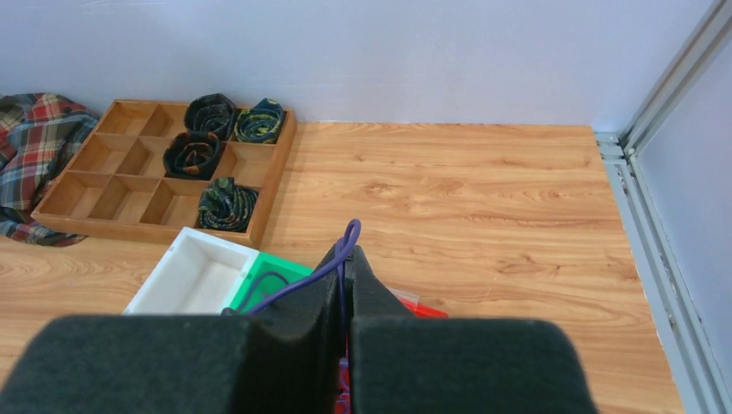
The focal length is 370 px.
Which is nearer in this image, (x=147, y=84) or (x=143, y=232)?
(x=143, y=232)

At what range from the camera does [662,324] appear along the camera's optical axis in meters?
0.47

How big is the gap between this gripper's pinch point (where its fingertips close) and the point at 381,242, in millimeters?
403

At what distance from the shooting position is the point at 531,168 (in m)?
0.60

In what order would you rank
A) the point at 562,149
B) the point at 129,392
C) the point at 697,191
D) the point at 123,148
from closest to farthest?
the point at 129,392
the point at 697,191
the point at 562,149
the point at 123,148

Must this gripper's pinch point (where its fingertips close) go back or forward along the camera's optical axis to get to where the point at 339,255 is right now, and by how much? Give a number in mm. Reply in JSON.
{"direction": "back", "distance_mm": 26}

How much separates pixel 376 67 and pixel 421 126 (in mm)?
140

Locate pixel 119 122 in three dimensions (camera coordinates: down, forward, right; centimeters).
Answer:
(-15.4, 68.3, -45.1)

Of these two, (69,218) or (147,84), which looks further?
(147,84)

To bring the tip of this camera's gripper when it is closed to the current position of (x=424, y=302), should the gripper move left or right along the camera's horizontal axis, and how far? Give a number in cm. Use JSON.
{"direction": "right", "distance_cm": 8.8}

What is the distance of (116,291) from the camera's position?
0.54 metres

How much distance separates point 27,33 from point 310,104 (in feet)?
1.53

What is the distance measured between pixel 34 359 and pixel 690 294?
25.90 inches

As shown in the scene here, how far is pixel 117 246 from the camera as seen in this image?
0.59m

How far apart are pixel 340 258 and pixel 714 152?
0.59 meters

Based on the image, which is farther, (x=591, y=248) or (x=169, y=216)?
(x=169, y=216)

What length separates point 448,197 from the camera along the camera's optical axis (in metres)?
0.58

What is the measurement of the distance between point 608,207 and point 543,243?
12.3 centimetres

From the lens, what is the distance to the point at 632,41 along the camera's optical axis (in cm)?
51.4

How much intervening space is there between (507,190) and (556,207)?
73 mm

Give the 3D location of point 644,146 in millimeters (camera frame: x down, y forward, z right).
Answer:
(-98, 612, 469)

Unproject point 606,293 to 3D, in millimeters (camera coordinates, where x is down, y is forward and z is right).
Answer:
(116, 478, 317)

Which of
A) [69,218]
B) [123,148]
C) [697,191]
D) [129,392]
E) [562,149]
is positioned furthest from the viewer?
[123,148]

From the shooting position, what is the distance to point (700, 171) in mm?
499

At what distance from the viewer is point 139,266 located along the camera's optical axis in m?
0.56

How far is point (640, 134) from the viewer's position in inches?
24.10

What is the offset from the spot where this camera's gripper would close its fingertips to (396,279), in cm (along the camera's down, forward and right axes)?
(8.3, 36.7, 5.3)
